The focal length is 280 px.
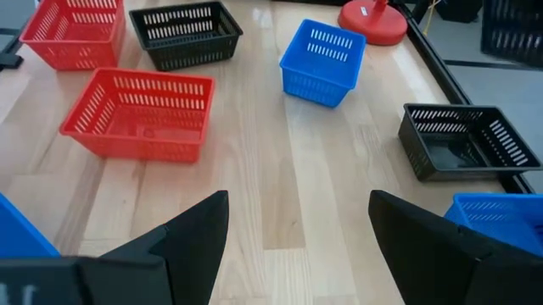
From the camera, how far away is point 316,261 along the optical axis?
0.29 meters

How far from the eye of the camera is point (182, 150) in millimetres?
313

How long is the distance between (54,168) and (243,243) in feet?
0.79

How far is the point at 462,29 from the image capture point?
8.569 ft

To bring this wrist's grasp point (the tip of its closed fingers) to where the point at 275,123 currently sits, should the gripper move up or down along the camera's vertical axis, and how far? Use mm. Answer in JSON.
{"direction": "up", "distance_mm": 65}

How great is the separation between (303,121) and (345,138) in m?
0.07

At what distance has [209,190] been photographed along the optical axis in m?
0.33

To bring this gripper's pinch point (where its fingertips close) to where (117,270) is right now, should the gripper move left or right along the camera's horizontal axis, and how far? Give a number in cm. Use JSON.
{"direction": "left", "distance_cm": 3.4}

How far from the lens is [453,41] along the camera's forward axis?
2442mm

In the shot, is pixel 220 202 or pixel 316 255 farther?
pixel 316 255

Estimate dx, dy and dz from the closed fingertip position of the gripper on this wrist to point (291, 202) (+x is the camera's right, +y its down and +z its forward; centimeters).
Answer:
(1.2, 3.9, 22.2)

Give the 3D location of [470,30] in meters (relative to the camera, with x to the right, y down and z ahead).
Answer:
(1.908, -1.209, 2.616)

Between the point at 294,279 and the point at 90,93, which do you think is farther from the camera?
the point at 90,93

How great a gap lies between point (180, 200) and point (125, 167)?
0.08 m

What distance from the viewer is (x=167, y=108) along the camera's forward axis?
388mm

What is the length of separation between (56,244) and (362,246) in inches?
12.68

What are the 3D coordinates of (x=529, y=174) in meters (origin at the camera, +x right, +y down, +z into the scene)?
(0.357, 0.026, 0.378)

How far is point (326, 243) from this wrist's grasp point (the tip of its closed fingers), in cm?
21.8

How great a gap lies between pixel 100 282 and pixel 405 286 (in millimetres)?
81

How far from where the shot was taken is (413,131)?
1.174 feet

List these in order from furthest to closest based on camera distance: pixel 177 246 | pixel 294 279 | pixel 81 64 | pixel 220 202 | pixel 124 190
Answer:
pixel 81 64 → pixel 124 190 → pixel 294 279 → pixel 220 202 → pixel 177 246

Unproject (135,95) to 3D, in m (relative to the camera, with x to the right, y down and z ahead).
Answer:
(-0.189, -0.082, 0.375)

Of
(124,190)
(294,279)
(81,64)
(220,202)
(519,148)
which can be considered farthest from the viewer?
(81,64)

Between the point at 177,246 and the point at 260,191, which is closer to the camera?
the point at 177,246

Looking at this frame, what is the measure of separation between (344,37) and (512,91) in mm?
2376

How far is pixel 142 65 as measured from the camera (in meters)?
0.45

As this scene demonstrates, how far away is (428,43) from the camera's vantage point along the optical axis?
0.56m
